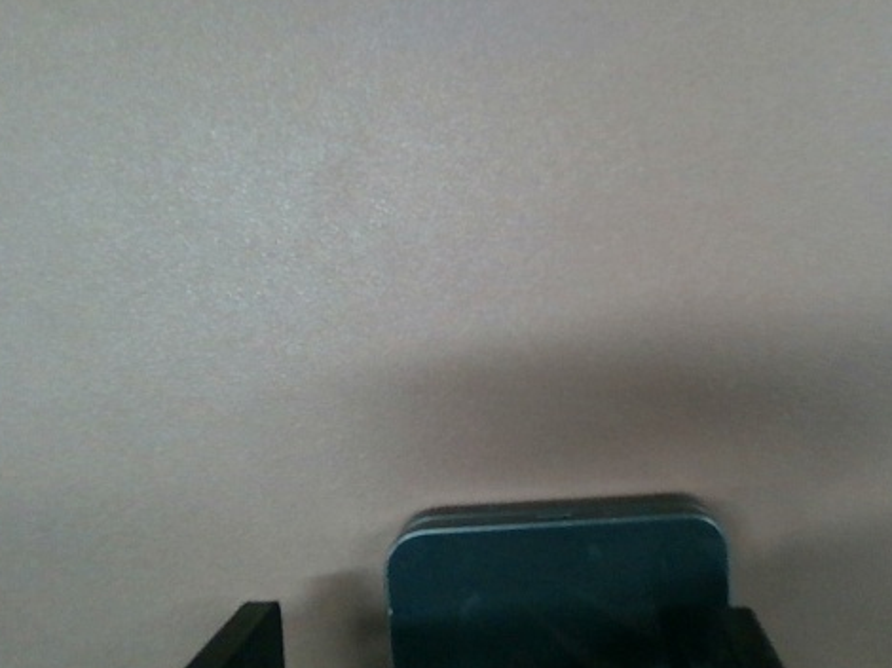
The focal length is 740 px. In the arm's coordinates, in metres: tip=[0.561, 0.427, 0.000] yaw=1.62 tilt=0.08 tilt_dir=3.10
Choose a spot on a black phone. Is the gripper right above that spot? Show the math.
Black phone: at (558, 642)
Where the gripper would land: (504, 625)
Error right in the image ≈ 0.012 m
Error up in the image ≈ -0.002 m
Image right, in the arm's axes = (cos(yaw), sin(yaw)) = (cos(1.62), sin(1.62)) = (-0.049, 0.999)
Image up, in the arm's axes = (-sin(yaw), cos(yaw)) = (-0.999, -0.049)
Move = error right · image right + error up · image up = 0.012 · (-0.049, 0.999) + (-0.002) · (-0.999, -0.049) = (0.001, 0.012) m
Goal = tip + move = (0.561, 0.427) + (0.001, 0.012) = (0.562, 0.439) m
Distance to move = √(0.001² + 0.012²) = 0.012 m
Lined up (within 0.02 m)? 0.012 < 0.02, so yes
